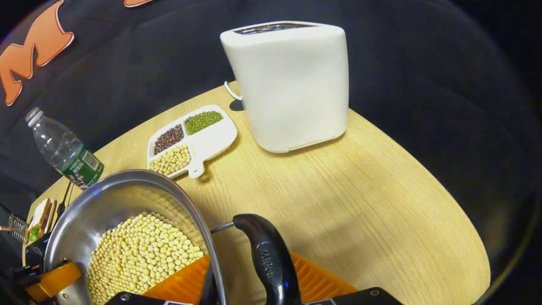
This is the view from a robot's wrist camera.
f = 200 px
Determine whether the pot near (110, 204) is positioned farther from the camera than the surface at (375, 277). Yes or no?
yes

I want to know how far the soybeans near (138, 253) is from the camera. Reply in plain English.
Around 6.0 inches.

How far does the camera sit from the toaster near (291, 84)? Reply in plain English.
6.7 inches.

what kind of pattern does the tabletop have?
it has a light wood grain pattern.

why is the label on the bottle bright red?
it isn't, the label is green

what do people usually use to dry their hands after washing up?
a towel

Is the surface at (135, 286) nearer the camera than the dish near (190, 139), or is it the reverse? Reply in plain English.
The surface at (135, 286) is nearer.

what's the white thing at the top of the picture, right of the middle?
it's a white toaster.

